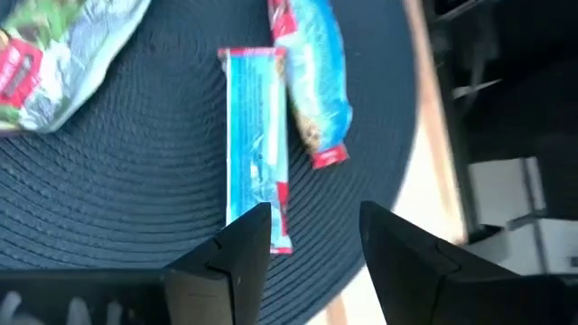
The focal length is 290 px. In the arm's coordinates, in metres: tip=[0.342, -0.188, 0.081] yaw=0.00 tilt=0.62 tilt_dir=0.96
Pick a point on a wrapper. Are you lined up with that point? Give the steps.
Wrapper: at (257, 170)
Going straight down, the gripper lands at: (258, 213)
Offset right in the image ≈ -0.008 m
Offset up in the image ≈ 0.024 m
Image right, in the arm's axes = (cos(yaw), sin(yaw)) = (cos(0.00), sin(0.00)) = (1.000, 0.000)
Image up, in the arm's axes = (-sin(yaw), cos(yaw)) = (0.000, 1.000)
Move = offset right · image right + offset up · image up = -0.008 · (1.000, 0.000) + 0.024 · (0.000, 1.000) = (-0.008, 0.024) m
New position = tip + move = (0.342, -0.188) + (-0.008, 0.024) = (0.334, -0.164) m
Distance to move = √((-0.008)² + 0.024²) = 0.025 m
Lined up (within 0.02 m)? 0.025 ≥ 0.02, so no
